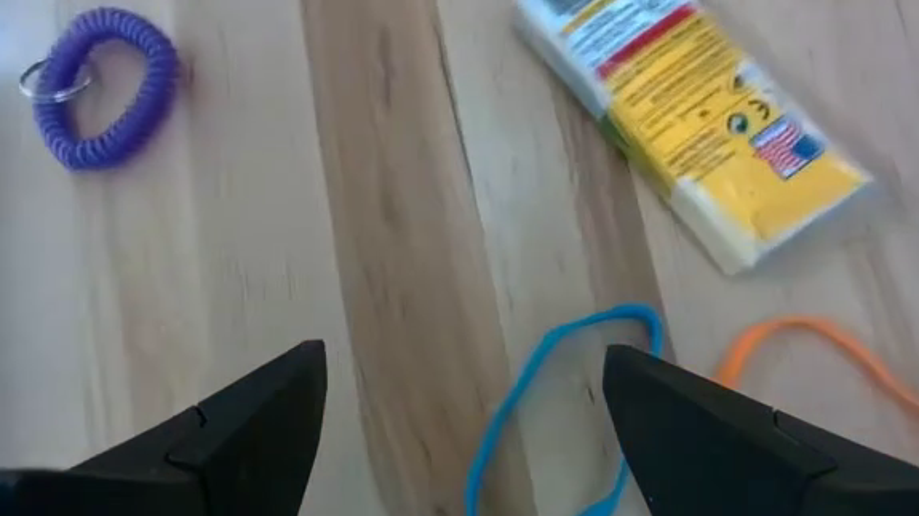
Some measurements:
Gripper needs to go left or right to reach the yellow pack?
Answer:
right
Up or down, and how much, to bring the fingers in line with the yellow pack in the wrist camera picture?
Answer:
up: 0.05 m
How far to go forward till I'm level with the yellow pack?
Answer:
0.04 m
